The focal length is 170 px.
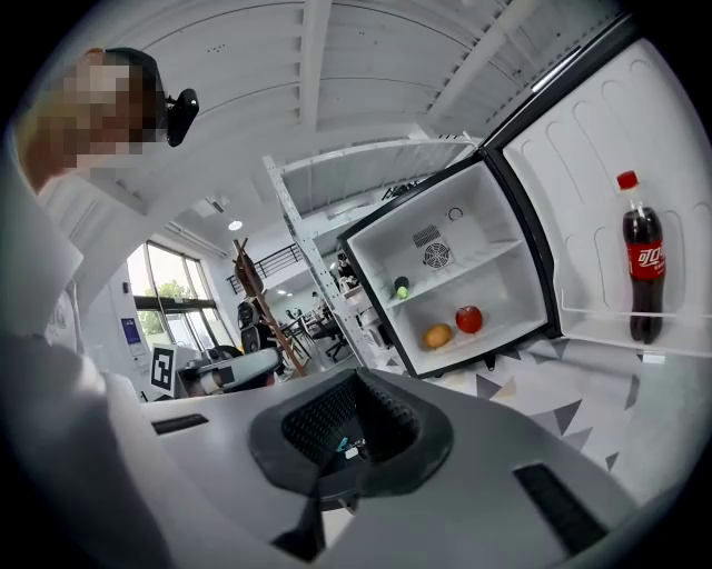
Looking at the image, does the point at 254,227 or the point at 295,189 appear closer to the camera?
the point at 295,189

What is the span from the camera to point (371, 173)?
48.71 inches

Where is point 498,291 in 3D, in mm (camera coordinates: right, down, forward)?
(484, 22, 477)

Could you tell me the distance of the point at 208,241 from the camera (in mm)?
4799

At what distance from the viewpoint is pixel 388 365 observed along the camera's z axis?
2.018 feet

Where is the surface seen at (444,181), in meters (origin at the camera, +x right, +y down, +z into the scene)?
(0.192, -0.228, 0.313)

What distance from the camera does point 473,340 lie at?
40.6 centimetres

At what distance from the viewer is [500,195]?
27.9 cm

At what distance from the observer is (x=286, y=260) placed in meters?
6.376

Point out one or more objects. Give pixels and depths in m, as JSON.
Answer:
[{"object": "orange fruit", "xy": [437, 335], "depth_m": 0.463}]

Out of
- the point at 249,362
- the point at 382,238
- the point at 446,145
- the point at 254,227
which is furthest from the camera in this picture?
the point at 254,227

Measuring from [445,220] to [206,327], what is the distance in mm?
6182

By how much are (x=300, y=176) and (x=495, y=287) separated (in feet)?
3.653

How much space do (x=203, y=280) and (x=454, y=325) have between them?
7.358 metres

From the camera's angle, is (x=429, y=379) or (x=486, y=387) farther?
(x=429, y=379)

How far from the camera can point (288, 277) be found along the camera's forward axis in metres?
6.203

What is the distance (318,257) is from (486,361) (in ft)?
2.402

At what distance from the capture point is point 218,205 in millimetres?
3691
